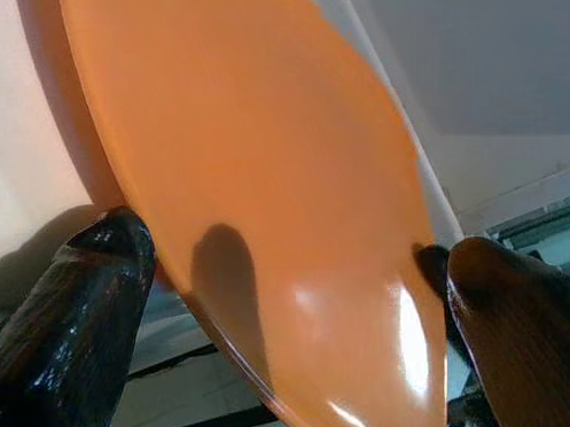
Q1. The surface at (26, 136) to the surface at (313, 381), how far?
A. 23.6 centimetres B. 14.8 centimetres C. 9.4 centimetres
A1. C

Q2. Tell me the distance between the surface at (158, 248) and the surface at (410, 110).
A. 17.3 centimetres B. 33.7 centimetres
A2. B

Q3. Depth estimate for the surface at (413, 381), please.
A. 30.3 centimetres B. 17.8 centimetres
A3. B

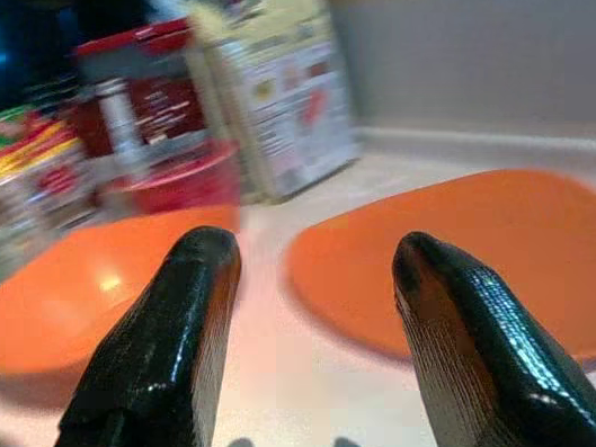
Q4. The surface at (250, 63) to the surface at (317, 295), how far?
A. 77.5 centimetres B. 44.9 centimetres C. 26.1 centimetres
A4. C

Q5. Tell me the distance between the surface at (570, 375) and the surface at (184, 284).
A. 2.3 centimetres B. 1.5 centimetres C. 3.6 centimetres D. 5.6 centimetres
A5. D

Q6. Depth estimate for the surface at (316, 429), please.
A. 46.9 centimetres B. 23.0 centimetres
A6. B

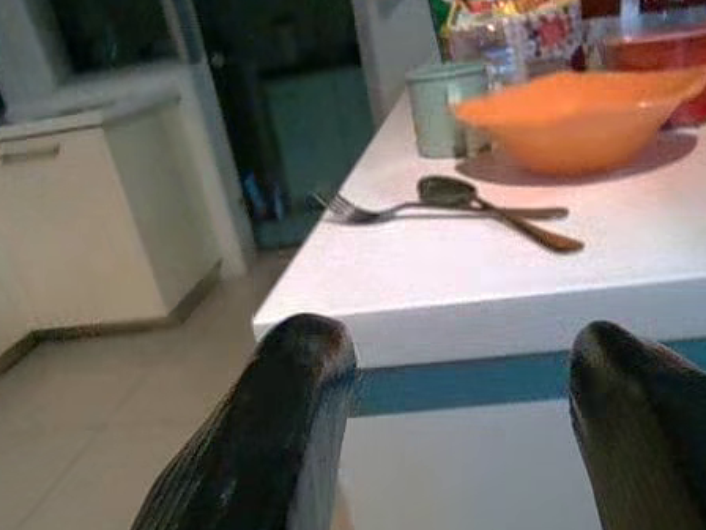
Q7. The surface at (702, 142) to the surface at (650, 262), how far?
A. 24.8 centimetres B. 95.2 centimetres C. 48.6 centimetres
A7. A

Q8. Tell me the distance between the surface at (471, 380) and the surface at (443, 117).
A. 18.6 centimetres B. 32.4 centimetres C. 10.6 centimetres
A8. B

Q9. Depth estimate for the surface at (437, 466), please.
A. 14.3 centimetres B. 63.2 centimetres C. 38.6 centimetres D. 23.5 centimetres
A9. C

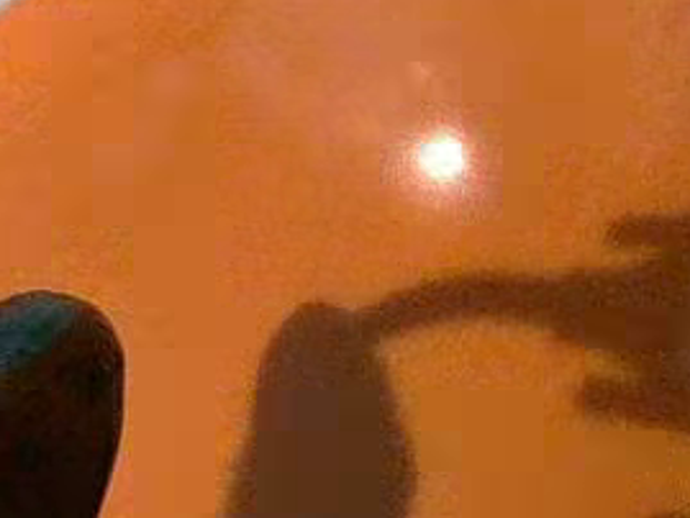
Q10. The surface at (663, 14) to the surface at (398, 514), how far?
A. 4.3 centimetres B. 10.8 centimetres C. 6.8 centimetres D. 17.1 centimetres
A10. C

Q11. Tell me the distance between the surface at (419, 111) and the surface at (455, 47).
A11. 1.0 centimetres

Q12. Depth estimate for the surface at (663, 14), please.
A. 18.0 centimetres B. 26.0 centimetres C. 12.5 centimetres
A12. C

